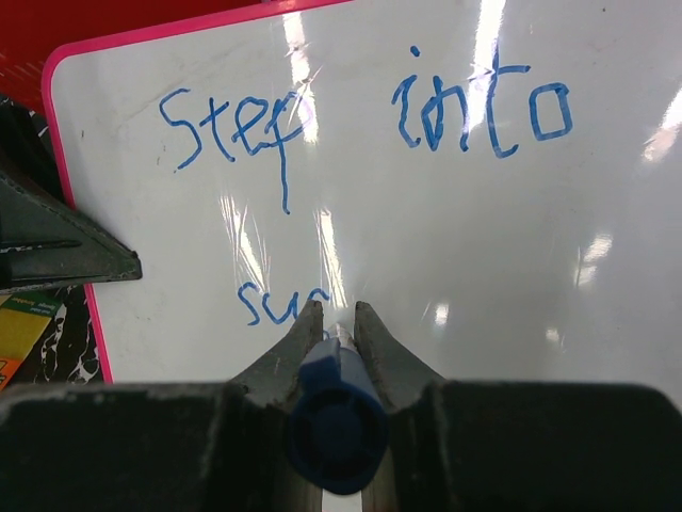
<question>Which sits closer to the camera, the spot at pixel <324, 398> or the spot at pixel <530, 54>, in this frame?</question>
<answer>Of the two, the spot at pixel <324, 398> and the spot at pixel <530, 54>, the one nearest the camera is the spot at pixel <324, 398>.</answer>
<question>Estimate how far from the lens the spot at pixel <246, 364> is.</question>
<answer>The range from the camera to the spot at pixel <246, 364> is 0.236 m.</answer>
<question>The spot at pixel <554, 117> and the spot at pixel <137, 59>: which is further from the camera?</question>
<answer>Of the spot at pixel <554, 117> and the spot at pixel <137, 59>, the more distant from the viewpoint is the spot at pixel <137, 59>.</answer>
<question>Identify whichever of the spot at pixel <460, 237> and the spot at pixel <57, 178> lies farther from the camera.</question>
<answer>Depth comparison of the spot at pixel <460, 237> and the spot at pixel <57, 178>: the farther is the spot at pixel <57, 178>.</answer>
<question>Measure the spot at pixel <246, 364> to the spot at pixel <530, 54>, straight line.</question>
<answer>A string stretched from the spot at pixel <246, 364> to the spot at pixel <530, 54> would measure 0.202 m.</answer>
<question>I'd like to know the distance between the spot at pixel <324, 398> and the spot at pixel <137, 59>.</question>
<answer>Measured in 3D, the distance from the spot at pixel <324, 398> to the spot at pixel <137, 59> is 0.215 m.</answer>
